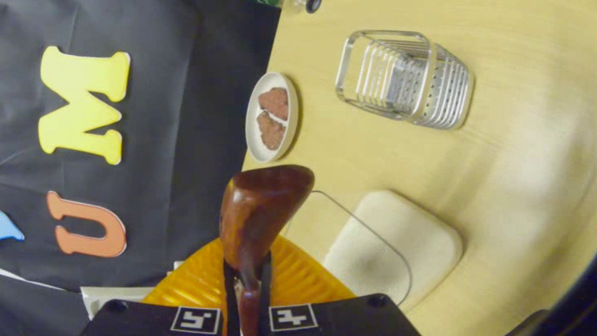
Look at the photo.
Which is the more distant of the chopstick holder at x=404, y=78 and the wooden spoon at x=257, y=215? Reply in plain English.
Probably the chopstick holder.

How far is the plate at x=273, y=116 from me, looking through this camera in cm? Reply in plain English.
Around 57.6 centimeters.

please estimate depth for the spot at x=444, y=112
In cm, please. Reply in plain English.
21.7 centimeters.

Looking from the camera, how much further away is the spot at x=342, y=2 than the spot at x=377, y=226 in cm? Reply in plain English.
6.2 centimeters more distance.

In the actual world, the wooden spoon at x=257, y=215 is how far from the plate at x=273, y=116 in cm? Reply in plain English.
~51.0 centimeters

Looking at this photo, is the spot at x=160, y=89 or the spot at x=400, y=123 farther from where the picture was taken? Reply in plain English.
The spot at x=160, y=89 is farther.

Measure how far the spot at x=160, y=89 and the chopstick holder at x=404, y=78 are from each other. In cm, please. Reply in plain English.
Roughly 62.8 centimeters.

